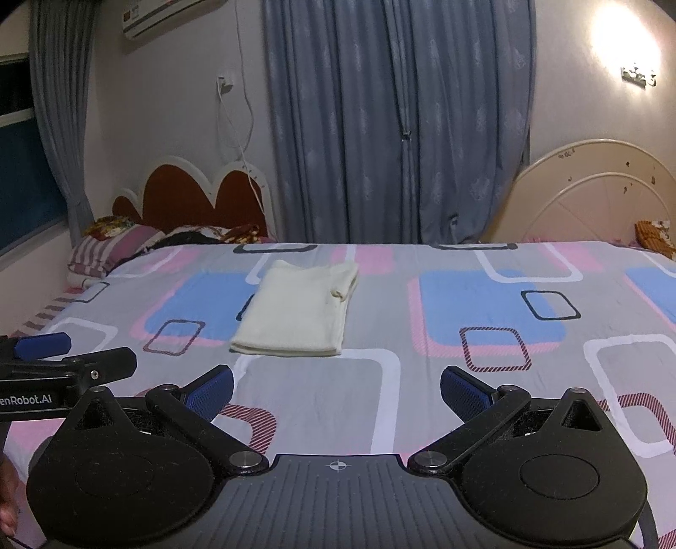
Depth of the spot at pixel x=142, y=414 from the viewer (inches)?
2.9 in.
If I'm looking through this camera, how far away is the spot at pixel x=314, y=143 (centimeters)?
147.6 cm.
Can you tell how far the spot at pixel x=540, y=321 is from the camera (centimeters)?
48.6 cm.
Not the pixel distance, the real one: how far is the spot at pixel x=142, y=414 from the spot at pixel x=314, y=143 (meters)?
1.613 m.
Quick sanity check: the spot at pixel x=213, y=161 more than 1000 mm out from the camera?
Yes.
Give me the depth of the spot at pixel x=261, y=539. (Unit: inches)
1.5 in.
